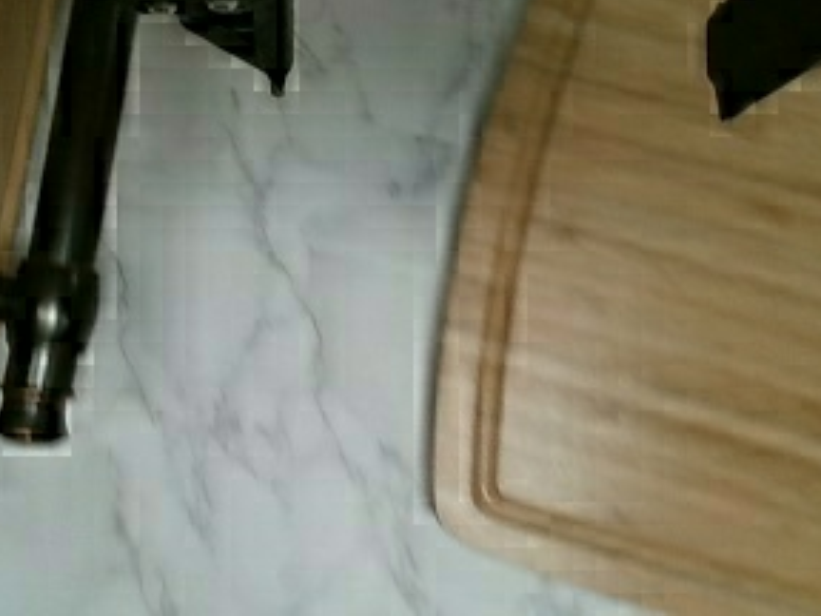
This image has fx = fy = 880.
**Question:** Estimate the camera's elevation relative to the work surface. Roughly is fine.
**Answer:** 36 centimetres

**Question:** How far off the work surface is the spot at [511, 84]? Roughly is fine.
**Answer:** 2 centimetres

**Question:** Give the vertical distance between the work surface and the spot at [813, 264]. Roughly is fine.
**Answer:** 2 centimetres

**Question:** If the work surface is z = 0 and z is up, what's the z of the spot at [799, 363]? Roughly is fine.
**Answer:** 2 centimetres

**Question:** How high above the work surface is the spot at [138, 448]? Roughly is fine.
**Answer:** 0 centimetres

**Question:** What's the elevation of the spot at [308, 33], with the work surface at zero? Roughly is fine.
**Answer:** 0 centimetres

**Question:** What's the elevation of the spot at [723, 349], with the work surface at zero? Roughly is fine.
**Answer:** 2 centimetres

